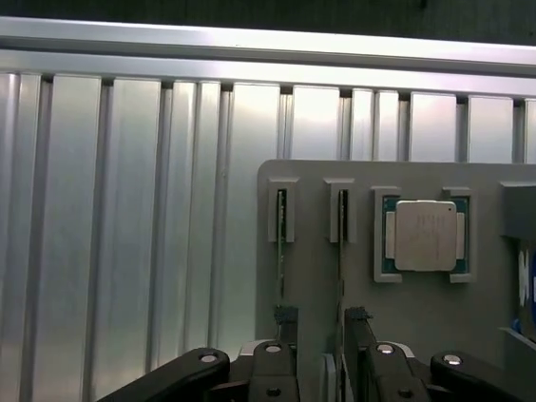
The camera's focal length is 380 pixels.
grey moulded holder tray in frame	Yes
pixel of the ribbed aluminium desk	(124, 232)
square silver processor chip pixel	(426, 236)
